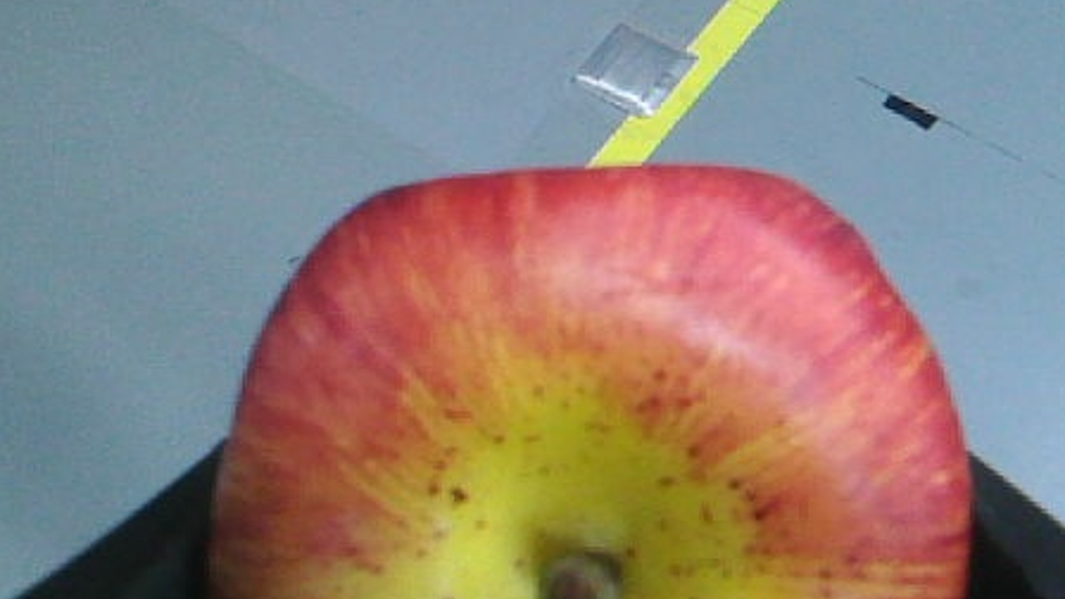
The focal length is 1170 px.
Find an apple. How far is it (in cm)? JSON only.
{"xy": [590, 540], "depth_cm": 10.2}
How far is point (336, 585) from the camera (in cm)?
9.6
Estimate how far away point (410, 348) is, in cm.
11.5
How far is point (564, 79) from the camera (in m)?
1.473
